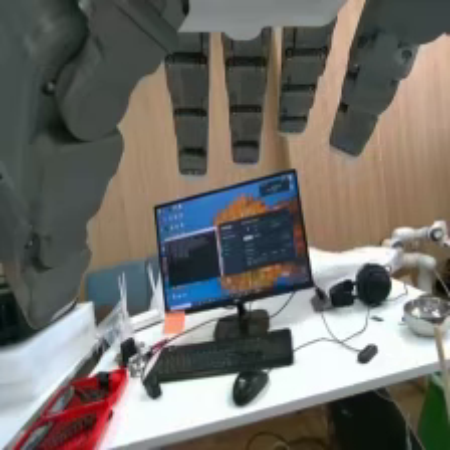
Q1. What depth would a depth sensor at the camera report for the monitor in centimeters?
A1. 101.2 cm

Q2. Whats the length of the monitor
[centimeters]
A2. 53.8 cm

